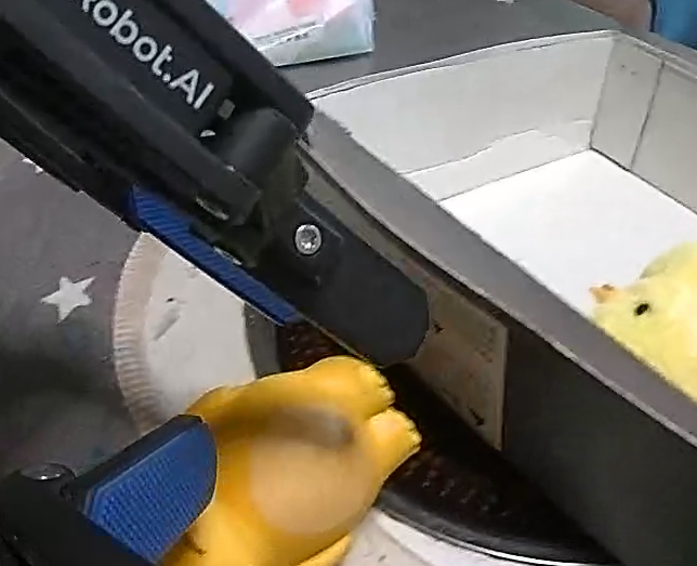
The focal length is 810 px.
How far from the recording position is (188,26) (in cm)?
9.9

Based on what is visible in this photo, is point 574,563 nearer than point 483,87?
Yes

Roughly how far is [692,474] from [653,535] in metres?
0.030

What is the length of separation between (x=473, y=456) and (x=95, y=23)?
0.192 metres

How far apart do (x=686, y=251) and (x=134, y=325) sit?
19.5 cm

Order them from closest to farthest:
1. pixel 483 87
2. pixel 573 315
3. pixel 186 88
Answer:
1. pixel 186 88
2. pixel 573 315
3. pixel 483 87

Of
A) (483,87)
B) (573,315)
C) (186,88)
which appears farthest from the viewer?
(483,87)

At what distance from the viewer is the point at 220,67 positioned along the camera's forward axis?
10.4 centimetres

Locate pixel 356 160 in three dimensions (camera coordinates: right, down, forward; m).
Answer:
(0.002, -0.039, 0.254)

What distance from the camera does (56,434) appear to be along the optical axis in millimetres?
245

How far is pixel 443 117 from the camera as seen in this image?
33.5cm

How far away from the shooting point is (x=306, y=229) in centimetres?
14.0

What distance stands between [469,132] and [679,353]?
160 mm

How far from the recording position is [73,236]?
1.055 ft

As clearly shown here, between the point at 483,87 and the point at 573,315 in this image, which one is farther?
the point at 483,87

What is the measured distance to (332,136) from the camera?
0.866ft

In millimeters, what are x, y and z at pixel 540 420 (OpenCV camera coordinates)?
(51, 37, 210)

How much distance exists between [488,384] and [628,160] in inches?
8.76

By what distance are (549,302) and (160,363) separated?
13.9 cm

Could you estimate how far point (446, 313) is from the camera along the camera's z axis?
227mm

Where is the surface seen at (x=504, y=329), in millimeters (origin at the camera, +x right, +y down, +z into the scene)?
(40, 12, 205)

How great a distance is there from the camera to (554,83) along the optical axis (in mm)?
362
